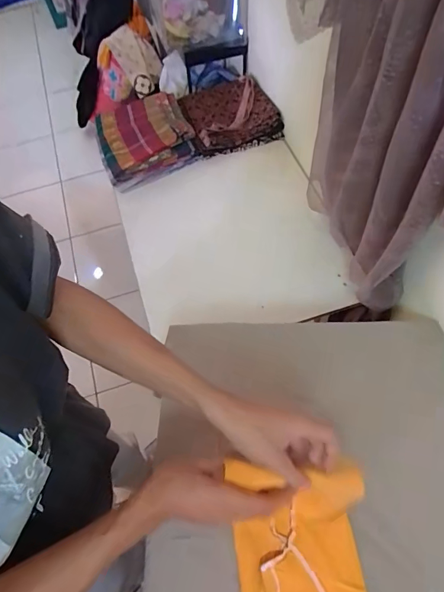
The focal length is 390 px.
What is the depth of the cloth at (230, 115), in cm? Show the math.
Edge pixels: (193, 144), (281, 115)
Real size ≈ 27.0 cm
Size in pixels = √((281 − 193)² + (144 − 115)²) = 93 px
Depth = focal length × real size ÷ size in pixels = 390 × 27.0 ÷ 93 = 113.2 cm
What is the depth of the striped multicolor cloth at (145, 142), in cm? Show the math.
Edge pixels: (102, 162), (190, 125)
Real size ≈ 26.8 cm
Size in pixels = √((190 − 102)² + (162 − 125)²) = 95 px
Depth = focal length × real size ÷ size in pixels = 390 × 26.8 ÷ 95 = 110.0 cm
